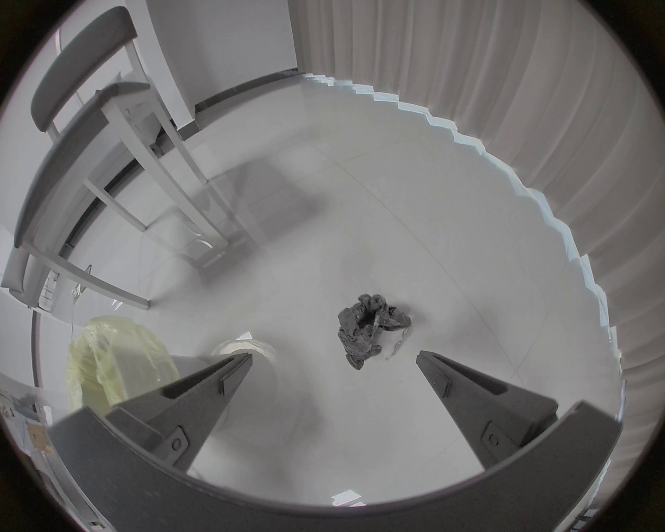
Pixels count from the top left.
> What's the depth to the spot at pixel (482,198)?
48 cm
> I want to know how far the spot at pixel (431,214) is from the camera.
45 cm
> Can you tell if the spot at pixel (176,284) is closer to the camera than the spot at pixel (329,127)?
yes
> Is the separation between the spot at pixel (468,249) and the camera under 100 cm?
yes
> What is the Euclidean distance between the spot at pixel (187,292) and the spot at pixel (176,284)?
6 cm
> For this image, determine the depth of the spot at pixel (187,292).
40 cm
